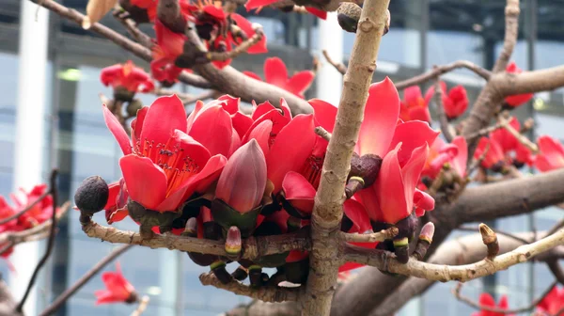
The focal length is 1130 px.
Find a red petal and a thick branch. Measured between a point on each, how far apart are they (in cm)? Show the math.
Red petal: pixel (392, 189), depth ≈ 89.1 cm
Thick branch: pixel (203, 244), depth ≈ 87.2 cm
Offset in the image plane ≈ 15.4 cm
Depth offset = 89.1 − 87.2 = 1.9 cm
Distance = √(offset in the image plane² + depth offset²) = √(15.4² + 1.9²) = 15.5 cm
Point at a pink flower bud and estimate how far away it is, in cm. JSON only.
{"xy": [243, 178], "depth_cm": 86.7}
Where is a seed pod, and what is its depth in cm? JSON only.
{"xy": [91, 195], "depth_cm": 86.1}
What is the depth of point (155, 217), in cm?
87.9
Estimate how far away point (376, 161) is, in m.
0.906
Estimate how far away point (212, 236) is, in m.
0.901
